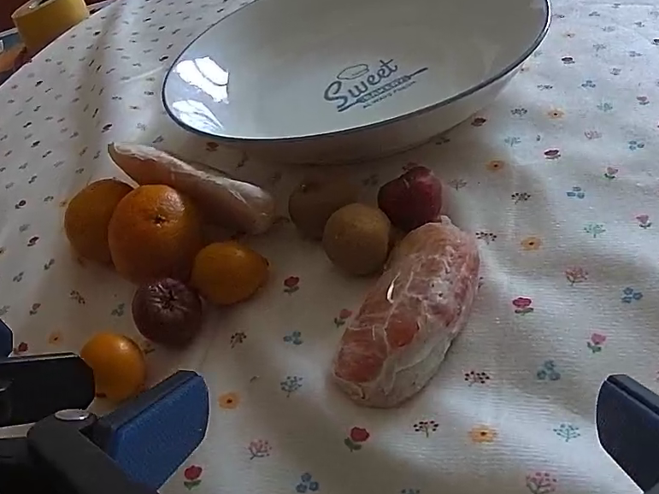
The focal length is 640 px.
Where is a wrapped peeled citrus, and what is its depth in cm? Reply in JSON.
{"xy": [411, 314], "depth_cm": 19.4}
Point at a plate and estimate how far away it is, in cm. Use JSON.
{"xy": [491, 2], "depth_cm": 34.4}
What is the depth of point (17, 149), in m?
0.398
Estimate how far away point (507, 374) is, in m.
0.196
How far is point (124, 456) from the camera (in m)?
0.092
